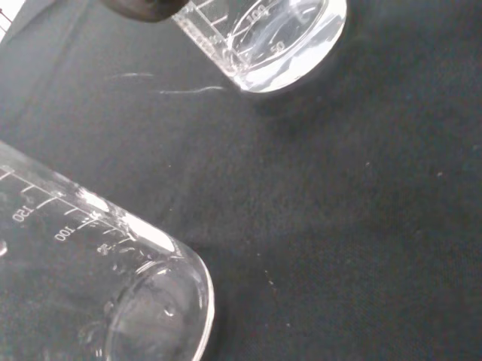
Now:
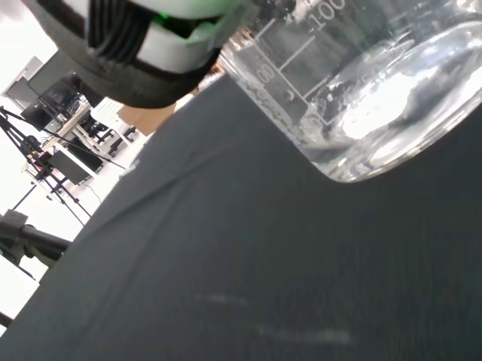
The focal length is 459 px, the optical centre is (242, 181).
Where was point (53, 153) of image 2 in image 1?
out of view
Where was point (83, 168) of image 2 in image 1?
out of view
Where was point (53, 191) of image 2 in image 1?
out of view
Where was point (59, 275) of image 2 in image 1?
out of view
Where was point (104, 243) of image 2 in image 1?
[29, 43]
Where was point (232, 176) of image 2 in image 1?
out of view
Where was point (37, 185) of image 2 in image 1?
out of view
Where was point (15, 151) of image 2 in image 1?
out of view
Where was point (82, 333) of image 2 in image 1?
[18, 119]
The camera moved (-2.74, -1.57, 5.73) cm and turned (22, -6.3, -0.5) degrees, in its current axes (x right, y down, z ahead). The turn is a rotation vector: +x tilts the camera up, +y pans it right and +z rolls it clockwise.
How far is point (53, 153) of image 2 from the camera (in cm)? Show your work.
Match in image 1: out of view, so can't triangulate
Depth by eye ~ 605.2 cm
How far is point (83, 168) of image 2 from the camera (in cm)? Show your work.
Match in image 1: out of view, so can't triangulate
Depth by eye ~ 602.3 cm
